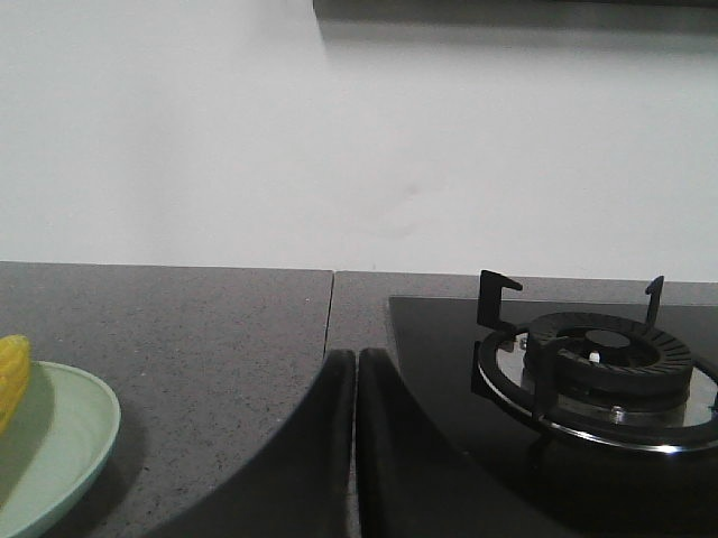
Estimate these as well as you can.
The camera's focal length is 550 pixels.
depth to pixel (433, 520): 61 millimeters
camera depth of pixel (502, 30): 605 millimeters
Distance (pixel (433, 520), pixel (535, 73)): 631 millimeters
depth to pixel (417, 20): 598 millimeters
